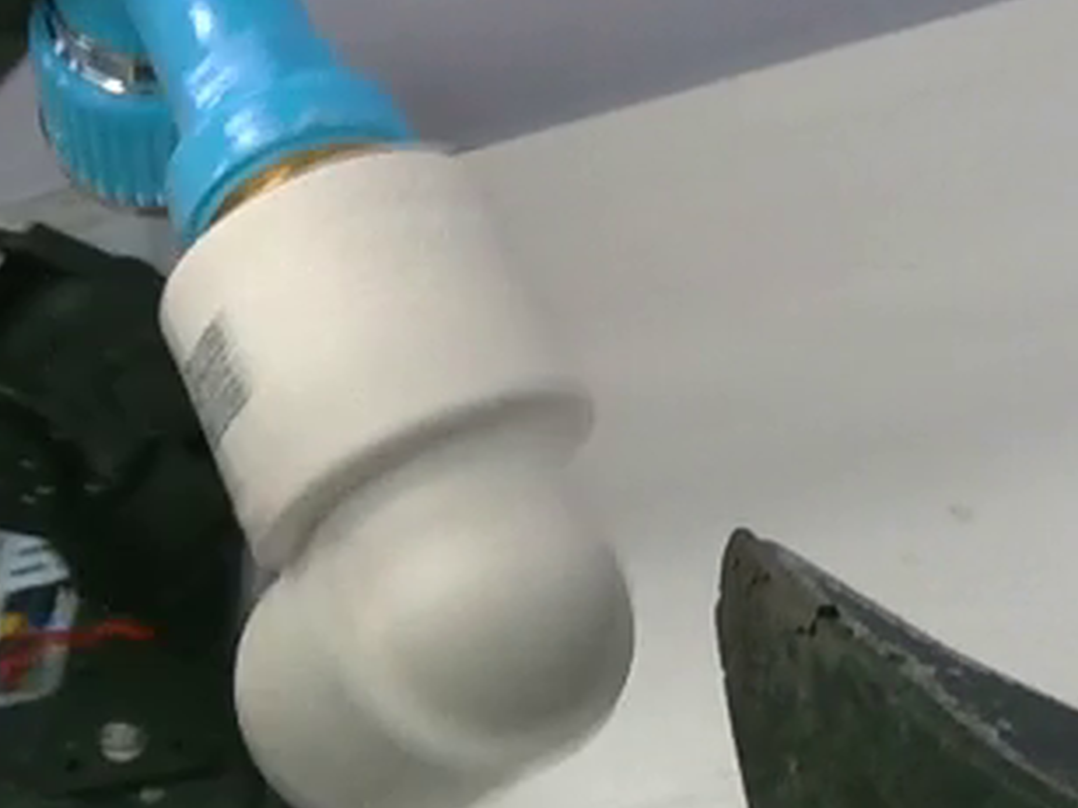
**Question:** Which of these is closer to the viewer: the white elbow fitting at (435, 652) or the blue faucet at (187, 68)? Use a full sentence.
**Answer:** Between the white elbow fitting at (435, 652) and the blue faucet at (187, 68), the one that comes first in depth is the white elbow fitting.

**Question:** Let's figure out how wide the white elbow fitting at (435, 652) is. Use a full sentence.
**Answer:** The breadth of the white elbow fitting at (435, 652) is about 33 millimeters.

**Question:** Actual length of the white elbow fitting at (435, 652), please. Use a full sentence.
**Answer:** The longest side of the white elbow fitting at (435, 652) is approximately 65 millimeters.

